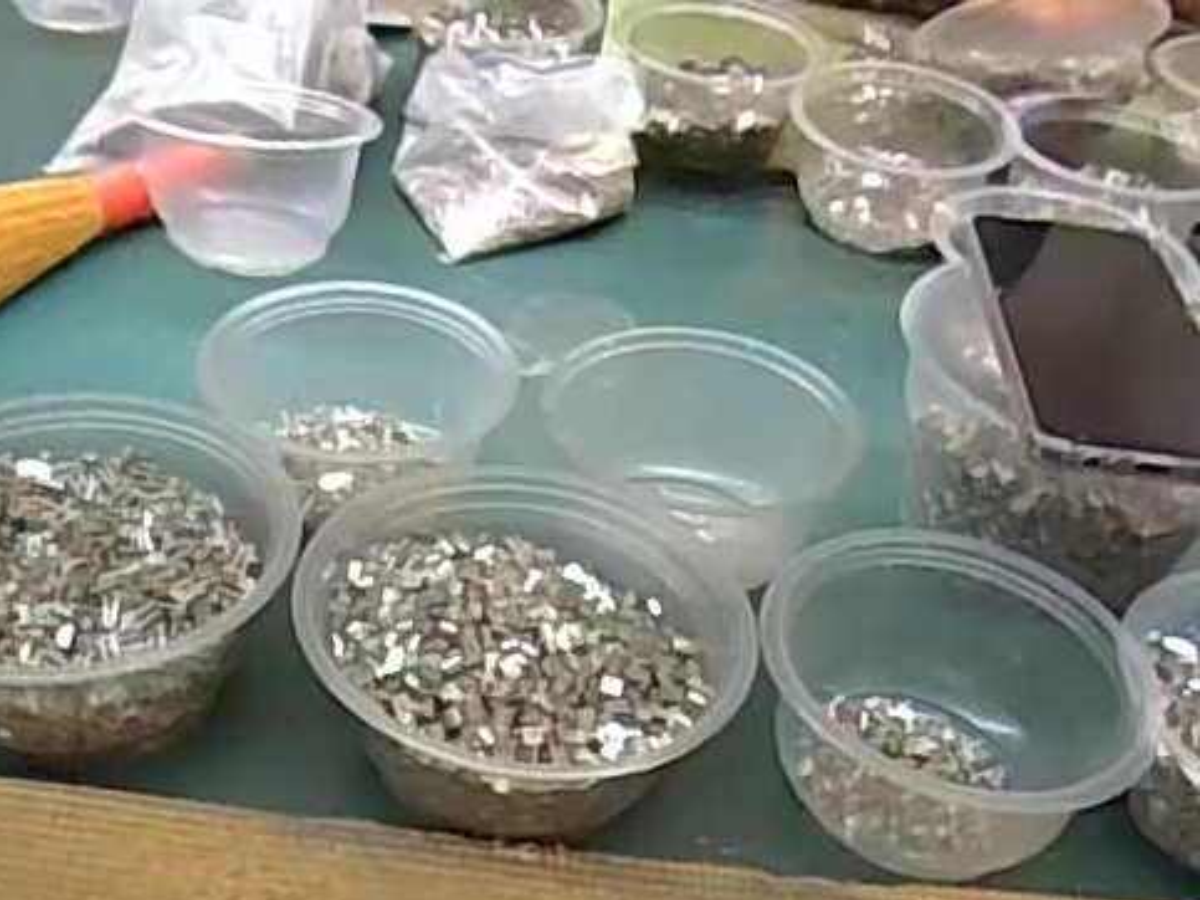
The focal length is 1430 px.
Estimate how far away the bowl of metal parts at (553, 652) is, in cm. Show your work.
Endpoints: (298, 646), (759, 646)
Physical size: about 14.7 cm
Size in the image = 759 - 298 = 461 px
Depth = focal length * physical size / size in the image = 1430 * 14.7 / 461 = 45.6 cm
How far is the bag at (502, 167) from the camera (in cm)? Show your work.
Endpoints: (393, 158), (637, 156)
Physical size: about 12.5 cm
Size in the image = sqrt((637 - 393)^2 + (158 - 156)^2) = 244 px
Depth = focal length * physical size / size in the image = 1430 * 12.5 / 244 = 73.3 cm
